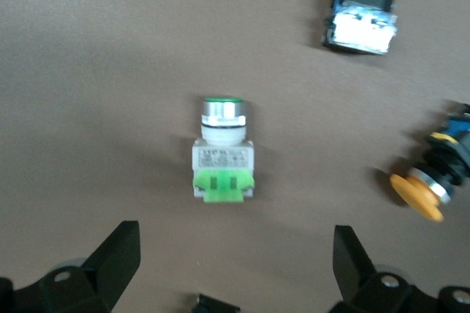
Tell me which way, left or right, the TCP should go for the green button located at 221,151.
=> Left
Give the vertical distance between the gripper's pointing direction and the green button located at 221,151 in the hand-mounted camera view. (Unit: m)
=> Up 0.040 meters
How far is the green button located at 221,151 in front of your fingers, counting only the gripper's forward direction? (Unit: m)
=> Roughly 0.035 meters
